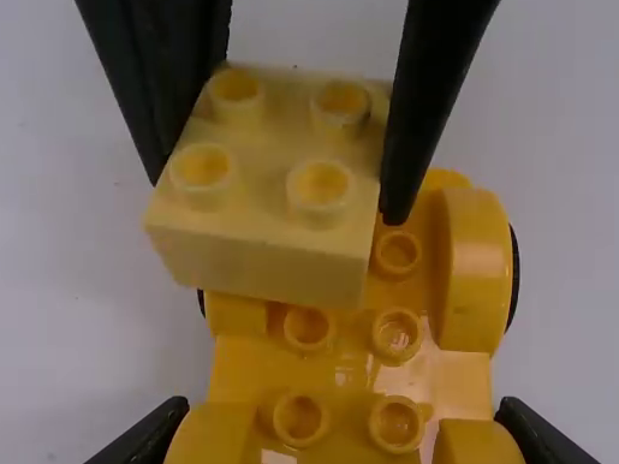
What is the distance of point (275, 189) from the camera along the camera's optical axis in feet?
0.233

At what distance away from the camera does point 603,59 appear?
140 millimetres

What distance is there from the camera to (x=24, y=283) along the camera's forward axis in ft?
0.374

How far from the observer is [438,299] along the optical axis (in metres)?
0.086

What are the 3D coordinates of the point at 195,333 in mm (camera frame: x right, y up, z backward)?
(-26, -23, -107)

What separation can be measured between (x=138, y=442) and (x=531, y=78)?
0.452 ft

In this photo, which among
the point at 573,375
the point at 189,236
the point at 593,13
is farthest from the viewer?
the point at 593,13

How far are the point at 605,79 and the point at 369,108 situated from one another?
0.103 meters

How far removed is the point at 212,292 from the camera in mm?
86

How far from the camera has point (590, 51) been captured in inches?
5.59

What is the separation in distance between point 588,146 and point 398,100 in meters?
0.093

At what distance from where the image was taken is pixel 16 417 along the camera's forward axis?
0.100m

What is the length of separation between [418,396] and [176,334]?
5.6cm

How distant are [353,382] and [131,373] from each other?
2.04 inches

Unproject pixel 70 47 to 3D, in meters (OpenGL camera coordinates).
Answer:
(-0.072, 0.055, -0.147)

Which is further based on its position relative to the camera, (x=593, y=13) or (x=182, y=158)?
(x=593, y=13)

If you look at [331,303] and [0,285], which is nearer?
[331,303]

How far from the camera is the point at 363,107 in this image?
0.245ft

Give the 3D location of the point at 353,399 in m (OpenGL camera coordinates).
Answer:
(0.008, -0.030, -0.081)

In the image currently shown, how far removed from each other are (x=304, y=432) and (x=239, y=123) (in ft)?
0.172

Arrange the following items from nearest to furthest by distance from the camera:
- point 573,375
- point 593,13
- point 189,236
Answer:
point 189,236 < point 573,375 < point 593,13

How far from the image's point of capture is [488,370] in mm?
84

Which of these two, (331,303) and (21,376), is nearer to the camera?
(331,303)
